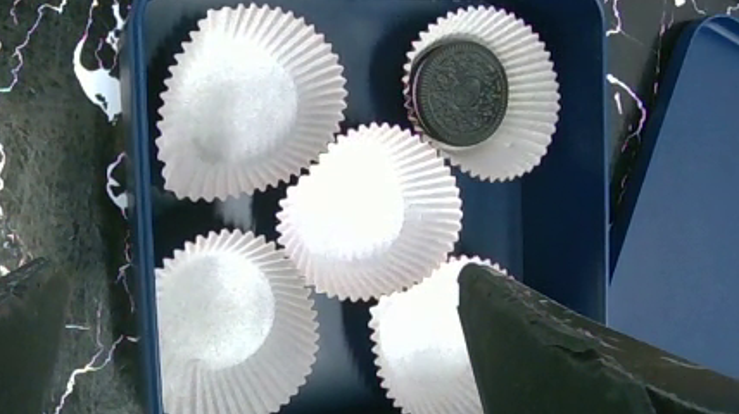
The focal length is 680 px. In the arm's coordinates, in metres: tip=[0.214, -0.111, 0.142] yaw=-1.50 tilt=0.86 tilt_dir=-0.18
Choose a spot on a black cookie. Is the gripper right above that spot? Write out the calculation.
Black cookie: at (458, 80)
Where the gripper would land: (177, 222)
Offset right in the picture ~ 0.120 m
Offset up in the picture ~ 0.062 m
Picture right, in the arm's axes = (cos(yaw), sin(yaw)) = (cos(-1.50), sin(-1.50)) = (0.071, -0.997)
Picture up, in the arm's axes = (-sin(yaw), cos(yaw)) = (0.997, 0.071)
Move = offset right * picture right + offset up * picture up = 0.120 * (0.071, -0.997) + 0.062 * (0.997, 0.071) = (0.070, -0.115) m
New position = tip + move = (0.214, -0.111) + (0.070, -0.115) = (0.284, -0.226) m
Distance to move = sqrt(0.070**2 + (-0.115)**2) = 0.135 m
Lined up (within 0.02 m)? 0.135 >= 0.02, so no
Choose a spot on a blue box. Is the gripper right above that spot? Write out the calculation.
Blue box: at (539, 225)
Where the gripper would land: (177, 222)
Offset right in the picture ~ 0.162 m
Offset up in the picture ~ -0.001 m
Picture right, in the arm's axes = (cos(yaw), sin(yaw)) = (cos(-1.50), sin(-1.50)) = (0.071, -0.997)
Picture up, in the arm's axes = (-sin(yaw), cos(yaw)) = (0.997, 0.071)
Move = offset right * picture right + offset up * picture up = 0.162 * (0.071, -0.997) + (-0.001) * (0.997, 0.071) = (0.011, -0.162) m
New position = tip + move = (0.214, -0.111) + (0.011, -0.162) = (0.225, -0.273) m
Distance to move = sqrt(0.011**2 + (-0.162)**2) = 0.162 m
Lined up (within 0.02 m)? 0.162 >= 0.02, so no
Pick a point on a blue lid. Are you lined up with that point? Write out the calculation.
Blue lid: at (719, 233)
Where the gripper would land: (177, 222)
Offset right in the picture ~ 0.291 m
Offset up in the picture ~ -0.010 m
Picture right, in the arm's axes = (cos(yaw), sin(yaw)) = (cos(-1.50), sin(-1.50)) = (0.071, -0.997)
Picture up, in the arm's axes = (-sin(yaw), cos(yaw)) = (0.997, 0.071)
Move = offset right * picture right + offset up * picture up = 0.291 * (0.071, -0.997) + (-0.010) * (0.997, 0.071) = (0.011, -0.291) m
New position = tip + move = (0.214, -0.111) + (0.011, -0.291) = (0.225, -0.402) m
Distance to move = sqrt(0.011**2 + (-0.291)**2) = 0.291 m
Lined up (within 0.02 m)? 0.291 >= 0.02, so no
